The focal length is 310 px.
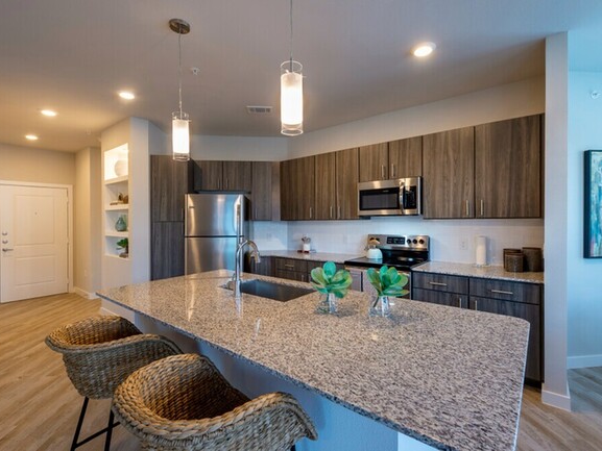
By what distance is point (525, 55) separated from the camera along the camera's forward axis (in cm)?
237

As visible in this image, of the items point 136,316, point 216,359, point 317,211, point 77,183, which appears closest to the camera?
point 216,359

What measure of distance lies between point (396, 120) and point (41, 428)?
13.6 ft

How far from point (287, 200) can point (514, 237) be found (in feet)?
8.95

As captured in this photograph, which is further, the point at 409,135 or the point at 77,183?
the point at 77,183

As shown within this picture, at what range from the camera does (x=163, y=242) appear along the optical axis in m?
4.03

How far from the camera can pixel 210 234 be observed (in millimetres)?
3984

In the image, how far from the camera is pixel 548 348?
7.00 ft

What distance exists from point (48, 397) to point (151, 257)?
1789 millimetres

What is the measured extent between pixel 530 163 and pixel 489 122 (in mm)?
594

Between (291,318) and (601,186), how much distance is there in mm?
3011

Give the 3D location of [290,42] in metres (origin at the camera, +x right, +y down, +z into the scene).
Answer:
(-0.07, -1.32, 2.24)

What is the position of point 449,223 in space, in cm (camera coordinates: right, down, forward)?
(160, -2, 327)

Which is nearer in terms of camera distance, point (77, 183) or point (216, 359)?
point (216, 359)

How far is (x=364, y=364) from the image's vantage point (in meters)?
0.97

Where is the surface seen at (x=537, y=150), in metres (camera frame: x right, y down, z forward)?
(1.97, -0.62, 2.49)

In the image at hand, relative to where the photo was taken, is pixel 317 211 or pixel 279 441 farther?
pixel 317 211

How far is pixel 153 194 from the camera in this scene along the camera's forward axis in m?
4.02

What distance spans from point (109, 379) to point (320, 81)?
2.71m

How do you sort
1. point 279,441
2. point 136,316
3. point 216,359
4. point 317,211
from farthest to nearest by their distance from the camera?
point 317,211 → point 136,316 → point 216,359 → point 279,441

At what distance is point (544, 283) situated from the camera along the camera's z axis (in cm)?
217

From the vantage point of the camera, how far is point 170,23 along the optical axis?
6.78 ft

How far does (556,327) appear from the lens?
82.3 inches
